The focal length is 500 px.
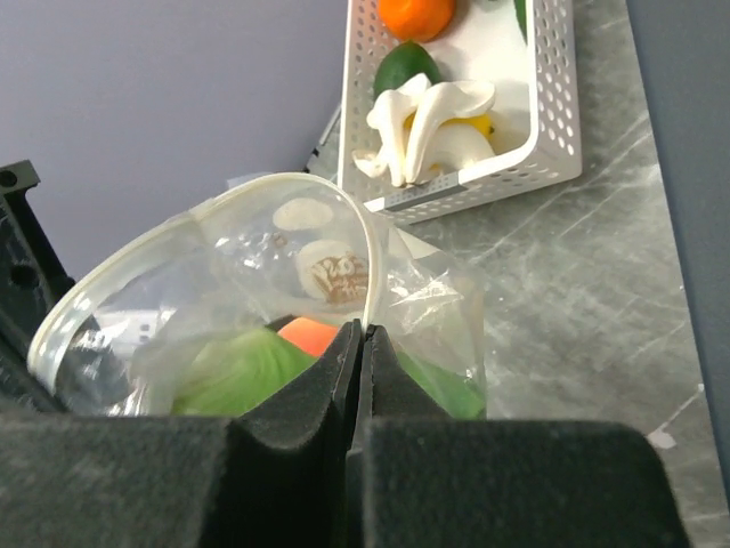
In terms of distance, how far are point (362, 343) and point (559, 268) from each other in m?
0.29

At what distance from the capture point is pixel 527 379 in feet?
1.25

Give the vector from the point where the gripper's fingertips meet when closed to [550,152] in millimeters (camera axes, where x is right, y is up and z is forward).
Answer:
(127, 101, 184)

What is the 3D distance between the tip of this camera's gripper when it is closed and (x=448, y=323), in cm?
3.9

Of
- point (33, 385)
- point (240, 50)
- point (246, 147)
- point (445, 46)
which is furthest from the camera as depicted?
point (246, 147)

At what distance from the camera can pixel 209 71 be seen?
0.61 meters

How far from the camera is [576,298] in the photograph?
36.0 centimetres

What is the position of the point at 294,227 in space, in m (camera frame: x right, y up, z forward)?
(-0.025, 0.016, 0.177)

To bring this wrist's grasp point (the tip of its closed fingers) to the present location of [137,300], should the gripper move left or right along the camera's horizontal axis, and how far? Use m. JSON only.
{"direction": "left", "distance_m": 0.069}

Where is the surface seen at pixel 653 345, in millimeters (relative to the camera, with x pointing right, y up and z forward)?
(188, -47, 315)

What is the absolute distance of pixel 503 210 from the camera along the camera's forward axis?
16.68 inches

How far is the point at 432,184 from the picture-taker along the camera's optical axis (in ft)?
1.23

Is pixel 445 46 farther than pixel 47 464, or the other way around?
pixel 445 46

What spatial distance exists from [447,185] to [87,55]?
441 millimetres

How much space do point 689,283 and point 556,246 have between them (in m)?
0.32

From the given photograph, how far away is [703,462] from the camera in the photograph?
0.930ft

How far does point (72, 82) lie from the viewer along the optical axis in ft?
1.82

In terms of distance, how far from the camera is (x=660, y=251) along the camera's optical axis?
321 mm

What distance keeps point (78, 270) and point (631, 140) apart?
690 mm

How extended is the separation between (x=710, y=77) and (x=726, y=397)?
47mm

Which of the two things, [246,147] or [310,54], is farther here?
[246,147]

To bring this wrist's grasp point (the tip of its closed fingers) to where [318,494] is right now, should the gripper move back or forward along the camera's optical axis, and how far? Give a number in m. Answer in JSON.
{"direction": "back", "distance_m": 0.096}

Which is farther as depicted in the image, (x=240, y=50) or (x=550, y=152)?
(x=240, y=50)

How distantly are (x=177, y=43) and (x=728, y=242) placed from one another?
2.066 ft

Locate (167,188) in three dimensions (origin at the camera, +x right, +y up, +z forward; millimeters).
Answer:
(-268, 115, 679)

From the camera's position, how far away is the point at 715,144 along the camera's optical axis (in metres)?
0.07

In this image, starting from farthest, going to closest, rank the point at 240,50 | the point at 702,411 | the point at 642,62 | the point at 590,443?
the point at 240,50 → the point at 702,411 → the point at 642,62 → the point at 590,443
